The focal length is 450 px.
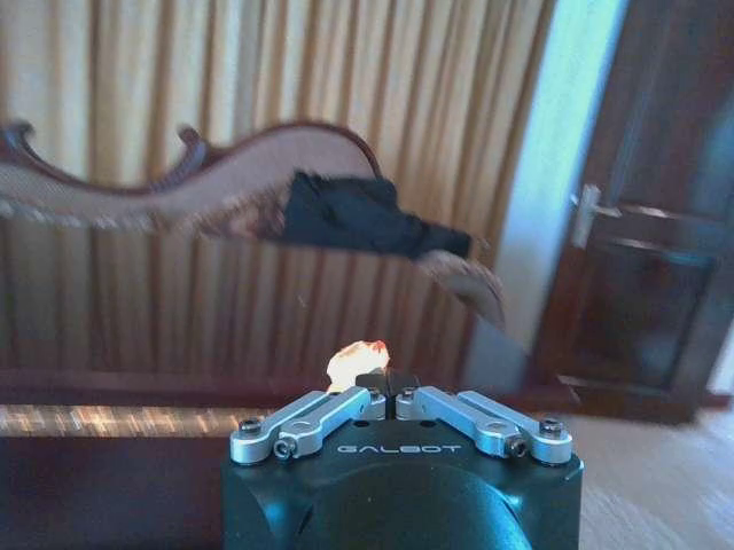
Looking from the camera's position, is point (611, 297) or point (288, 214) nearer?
point (288, 214)

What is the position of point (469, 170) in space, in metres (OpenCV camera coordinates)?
(0.616, -0.622, 2.585)

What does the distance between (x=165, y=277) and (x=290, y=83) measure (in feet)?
6.488

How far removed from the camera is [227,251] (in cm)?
62.2

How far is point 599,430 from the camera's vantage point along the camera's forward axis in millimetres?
1893

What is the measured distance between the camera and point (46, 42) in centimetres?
192.7

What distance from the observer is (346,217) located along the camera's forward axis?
1.253m

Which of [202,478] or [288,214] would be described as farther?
[288,214]

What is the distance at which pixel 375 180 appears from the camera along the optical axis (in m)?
1.441

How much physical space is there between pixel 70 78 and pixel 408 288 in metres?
2.117

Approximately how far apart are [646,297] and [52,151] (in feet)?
8.865

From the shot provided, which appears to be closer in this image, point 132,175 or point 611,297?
point 611,297

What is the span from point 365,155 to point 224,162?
568 millimetres

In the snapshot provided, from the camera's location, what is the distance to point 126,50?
6.603ft

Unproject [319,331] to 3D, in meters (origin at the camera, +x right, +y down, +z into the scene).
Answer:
(-0.041, 0.051, 0.418)

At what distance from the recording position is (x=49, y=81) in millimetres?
1970

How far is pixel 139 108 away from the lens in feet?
6.768

